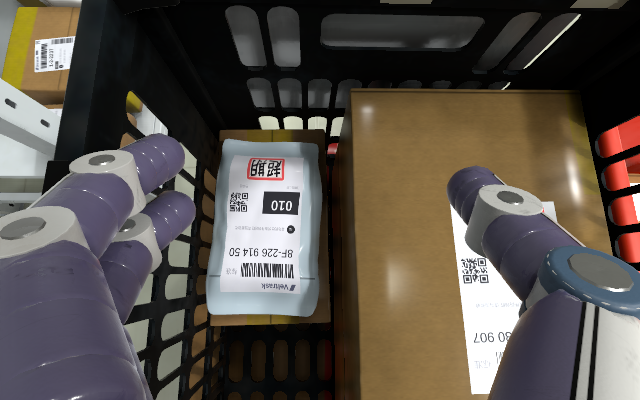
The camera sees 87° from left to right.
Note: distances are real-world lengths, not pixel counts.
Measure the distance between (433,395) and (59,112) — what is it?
32.28 inches

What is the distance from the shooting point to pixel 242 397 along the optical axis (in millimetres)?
428

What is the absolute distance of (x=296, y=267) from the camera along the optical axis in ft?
0.963

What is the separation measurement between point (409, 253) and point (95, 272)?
217 mm

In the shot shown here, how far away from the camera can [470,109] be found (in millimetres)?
278

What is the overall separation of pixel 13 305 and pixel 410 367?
0.770 ft

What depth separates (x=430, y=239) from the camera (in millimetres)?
252

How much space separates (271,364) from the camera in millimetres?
438

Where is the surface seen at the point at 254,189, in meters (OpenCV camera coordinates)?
(-0.060, -0.010, 0.307)

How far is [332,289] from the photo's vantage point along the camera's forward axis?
461 millimetres

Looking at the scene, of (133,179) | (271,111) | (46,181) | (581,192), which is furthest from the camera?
(271,111)

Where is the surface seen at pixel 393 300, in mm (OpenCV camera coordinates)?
(53, 72, 242)

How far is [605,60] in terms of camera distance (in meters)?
0.255

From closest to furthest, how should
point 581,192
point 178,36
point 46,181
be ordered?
point 46,181 < point 178,36 < point 581,192

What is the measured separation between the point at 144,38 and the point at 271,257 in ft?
0.614

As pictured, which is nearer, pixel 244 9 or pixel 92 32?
pixel 92 32

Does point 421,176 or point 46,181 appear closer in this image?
point 46,181

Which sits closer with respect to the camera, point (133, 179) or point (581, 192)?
point (133, 179)

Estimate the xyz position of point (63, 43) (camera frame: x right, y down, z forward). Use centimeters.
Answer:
(-52.3, -31.9, 68.5)

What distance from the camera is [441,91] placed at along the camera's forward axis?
28.0 cm

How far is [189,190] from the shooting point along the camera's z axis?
95.2 cm

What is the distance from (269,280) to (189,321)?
8.5 centimetres
